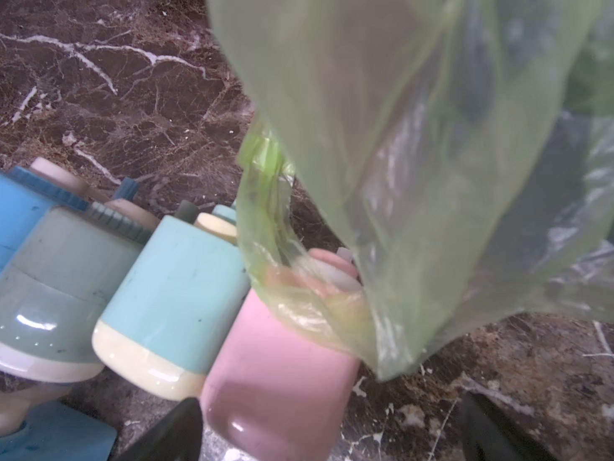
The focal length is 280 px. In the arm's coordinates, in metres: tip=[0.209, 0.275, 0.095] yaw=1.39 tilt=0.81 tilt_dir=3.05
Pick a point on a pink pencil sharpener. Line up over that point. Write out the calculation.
Pink pencil sharpener: at (276, 383)
Going straight down, the gripper lands at: (337, 407)
Error right in the image ≈ -0.022 m
Error up in the image ≈ 0.008 m
Image right, in the arm's axes = (cos(yaw), sin(yaw)) = (cos(1.39), sin(1.39)) = (0.180, 0.984)
Image up, in the arm's axes = (-sin(yaw), cos(yaw)) = (-0.984, 0.180)
Move = error right × image right + error up × image up = -0.022 × (0.180, 0.984) + 0.008 × (-0.984, 0.180) = (-0.012, -0.020) m
Target = tip + move = (0.209, 0.275) + (-0.012, -0.020) = (0.197, 0.255) m
Length of the move = √((-0.012)² + (-0.020)²) = 0.023 m
Lined up already (within 0.02 m)? 0.023 ≥ 0.02, so no
